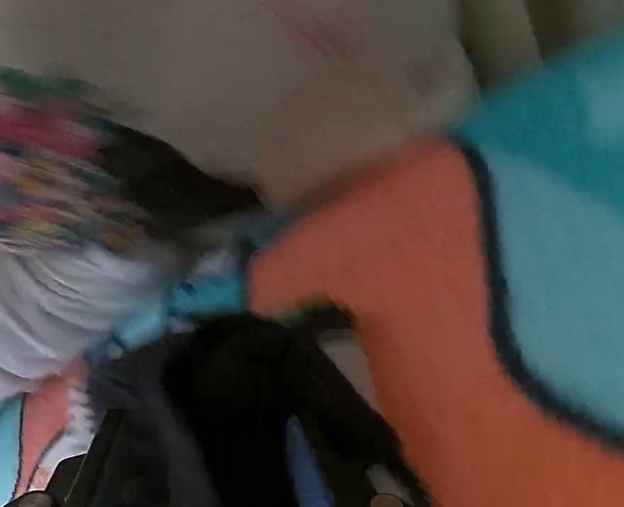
In this photo, of the surface at (410, 62) and the surface at (441, 400), the more distant one is the surface at (410, 62).
The surface at (23, 317) is at a depth of 0.253 m.
Relative to the camera, the surface at (139, 291) sits at a depth of 0.269 m.
The distance between the lens and the surface at (293, 260) is 0.227 m.
Between the surface at (142, 257) and the surface at (456, 149), the object deeper in the scene is the surface at (142, 257).
The 3D distance between the surface at (139, 291) and the surface at (23, 317) comes to 0.089 m.
The distance separating the surface at (410, 62) and the surface at (441, 400) is roughly 0.137 m.
